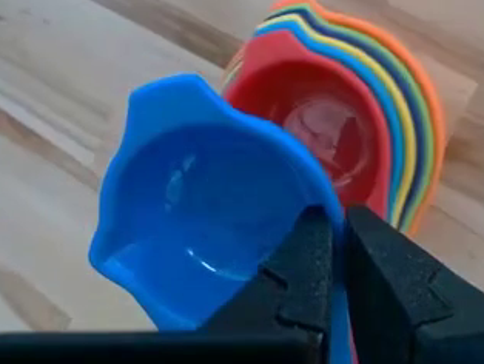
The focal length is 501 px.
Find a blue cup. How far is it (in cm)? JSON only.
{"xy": [193, 209], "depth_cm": 12.5}
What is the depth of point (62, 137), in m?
0.293
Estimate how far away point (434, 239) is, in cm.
21.5
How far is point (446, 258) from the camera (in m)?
0.213
